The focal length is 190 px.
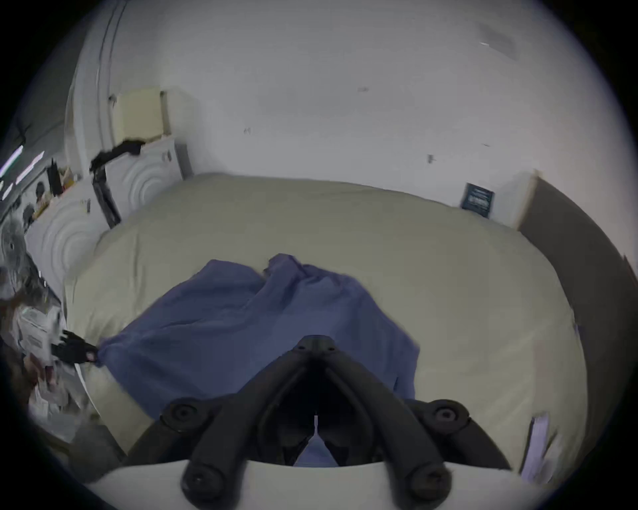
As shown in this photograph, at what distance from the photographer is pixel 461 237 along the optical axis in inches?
20.19

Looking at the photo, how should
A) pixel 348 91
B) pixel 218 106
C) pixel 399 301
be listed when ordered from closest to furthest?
pixel 399 301
pixel 348 91
pixel 218 106

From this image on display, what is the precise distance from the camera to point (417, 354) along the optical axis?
0.252 m

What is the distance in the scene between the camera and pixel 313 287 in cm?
33.8

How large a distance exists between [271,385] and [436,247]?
0.540 m

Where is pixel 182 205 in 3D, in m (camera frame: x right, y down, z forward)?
(-0.592, -0.218, 0.665)

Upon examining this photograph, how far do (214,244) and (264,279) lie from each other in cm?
21.0

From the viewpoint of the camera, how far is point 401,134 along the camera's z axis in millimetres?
680

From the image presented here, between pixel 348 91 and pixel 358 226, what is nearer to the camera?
pixel 358 226

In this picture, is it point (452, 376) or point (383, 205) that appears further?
point (383, 205)

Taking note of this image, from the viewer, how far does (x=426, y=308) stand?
32.0 cm

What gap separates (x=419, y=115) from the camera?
0.593 metres

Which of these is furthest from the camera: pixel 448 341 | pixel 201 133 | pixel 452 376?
pixel 201 133

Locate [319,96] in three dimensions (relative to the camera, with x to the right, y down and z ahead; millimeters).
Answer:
(2, -735, 674)

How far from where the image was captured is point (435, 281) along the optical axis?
37.1 cm

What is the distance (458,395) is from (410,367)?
10.7cm

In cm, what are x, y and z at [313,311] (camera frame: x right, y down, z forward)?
(-0.9, 9.3, 30.3)

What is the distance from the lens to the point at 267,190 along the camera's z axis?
760 mm

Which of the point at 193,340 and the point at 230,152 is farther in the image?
the point at 230,152

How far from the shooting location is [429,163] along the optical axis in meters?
0.709

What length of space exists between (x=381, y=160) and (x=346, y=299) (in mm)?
739

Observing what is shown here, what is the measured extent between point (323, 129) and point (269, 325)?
870 mm

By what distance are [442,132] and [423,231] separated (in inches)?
20.64
